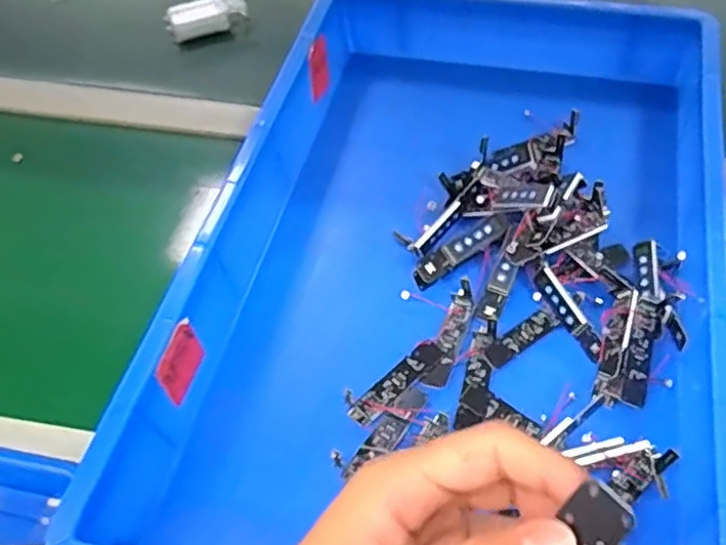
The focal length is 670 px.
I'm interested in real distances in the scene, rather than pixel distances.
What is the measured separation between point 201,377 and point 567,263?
0.937 ft

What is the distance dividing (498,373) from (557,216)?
0.129 m

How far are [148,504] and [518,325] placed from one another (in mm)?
274

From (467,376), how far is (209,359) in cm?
18.9

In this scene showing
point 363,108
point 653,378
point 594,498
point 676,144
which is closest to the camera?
point 594,498

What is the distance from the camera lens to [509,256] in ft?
1.642

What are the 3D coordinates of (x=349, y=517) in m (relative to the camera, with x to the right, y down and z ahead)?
(-0.004, 0.077, 0.209)

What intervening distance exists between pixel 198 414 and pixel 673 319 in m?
0.347

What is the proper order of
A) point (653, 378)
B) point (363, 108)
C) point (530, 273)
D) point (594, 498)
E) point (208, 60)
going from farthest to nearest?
point (208, 60) → point (363, 108) → point (530, 273) → point (653, 378) → point (594, 498)

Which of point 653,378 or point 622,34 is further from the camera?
point 622,34

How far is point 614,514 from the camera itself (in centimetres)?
18.4

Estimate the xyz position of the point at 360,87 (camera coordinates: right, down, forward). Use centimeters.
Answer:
(0.1, -18.0, 68.4)

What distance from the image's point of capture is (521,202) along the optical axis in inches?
19.79

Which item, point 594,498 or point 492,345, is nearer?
point 594,498

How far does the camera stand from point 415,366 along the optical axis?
1.569ft

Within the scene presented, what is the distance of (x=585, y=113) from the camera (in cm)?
62.0

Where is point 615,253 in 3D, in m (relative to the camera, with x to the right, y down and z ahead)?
(0.204, -0.015, 0.521)

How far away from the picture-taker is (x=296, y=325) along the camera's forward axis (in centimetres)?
53.6

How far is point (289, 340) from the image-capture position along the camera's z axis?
52.9 centimetres

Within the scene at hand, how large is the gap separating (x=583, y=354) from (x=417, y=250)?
15.5 cm

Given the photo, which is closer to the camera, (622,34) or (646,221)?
(646,221)

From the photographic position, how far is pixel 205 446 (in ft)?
1.572

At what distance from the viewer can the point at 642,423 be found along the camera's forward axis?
0.430 metres
